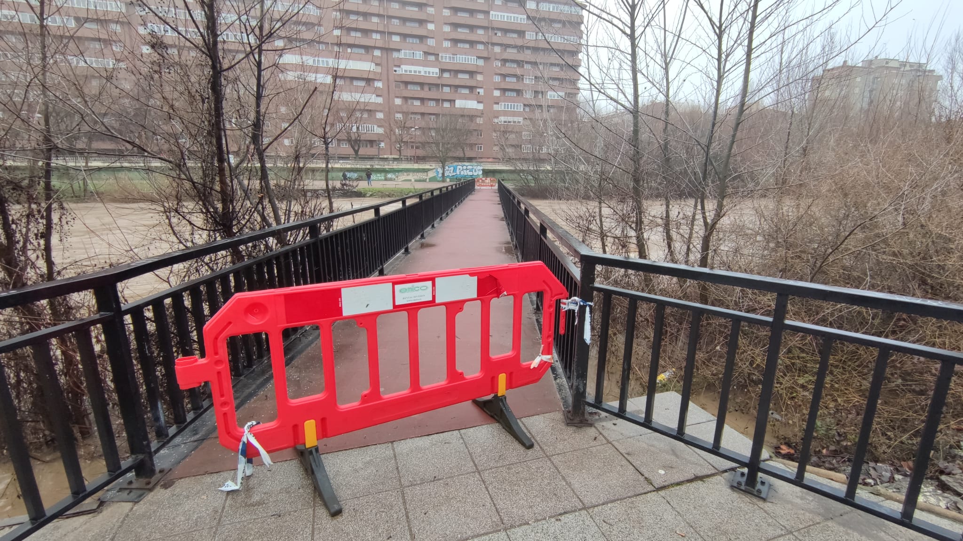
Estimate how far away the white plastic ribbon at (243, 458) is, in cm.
206.6
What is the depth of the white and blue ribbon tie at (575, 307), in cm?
271.1
